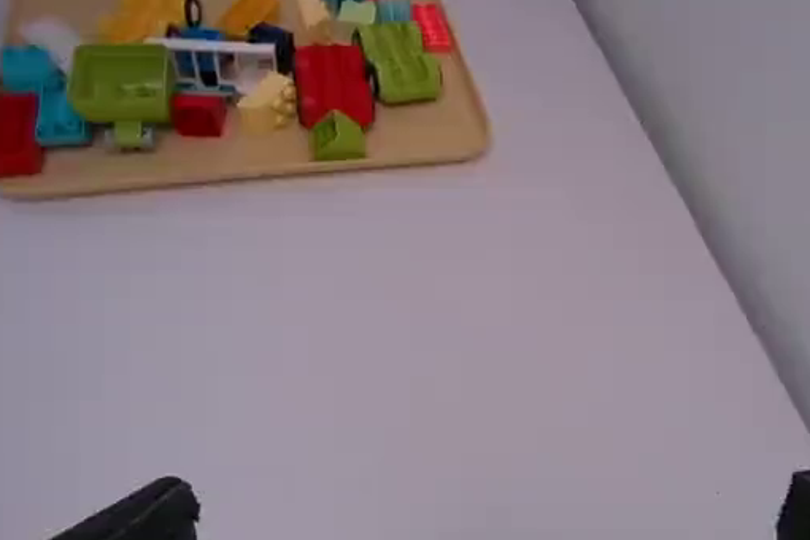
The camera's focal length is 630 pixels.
| required jaw opening for the green block at pixel x=335, y=135 | 0.04 m. |
| the green block at pixel x=335, y=135 / the red block at pixel x=7, y=148 distance | 0.22 m. |
